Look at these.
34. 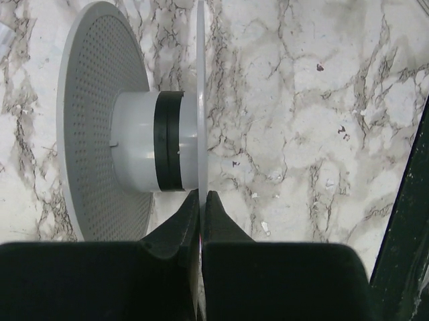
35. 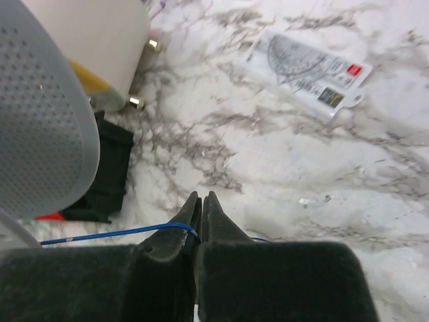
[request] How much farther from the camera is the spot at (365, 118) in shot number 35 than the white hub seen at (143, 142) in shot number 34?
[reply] 11.6 centimeters
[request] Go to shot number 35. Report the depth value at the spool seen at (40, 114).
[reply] About 13.0 centimeters
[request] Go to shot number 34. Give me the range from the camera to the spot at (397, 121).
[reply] About 32.1 centimeters
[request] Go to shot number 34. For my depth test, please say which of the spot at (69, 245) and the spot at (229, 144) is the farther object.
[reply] The spot at (229, 144)
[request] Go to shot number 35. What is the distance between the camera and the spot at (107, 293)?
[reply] About 3.0 centimeters
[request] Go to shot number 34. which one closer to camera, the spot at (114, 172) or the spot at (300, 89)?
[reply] The spot at (114, 172)
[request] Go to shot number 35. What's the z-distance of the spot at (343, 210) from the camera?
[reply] About 27.6 centimeters
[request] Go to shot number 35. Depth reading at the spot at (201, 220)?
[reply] About 10.0 centimeters
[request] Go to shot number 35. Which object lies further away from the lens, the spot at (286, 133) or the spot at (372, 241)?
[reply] The spot at (286, 133)
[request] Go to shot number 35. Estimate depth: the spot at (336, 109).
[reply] About 30.7 centimeters
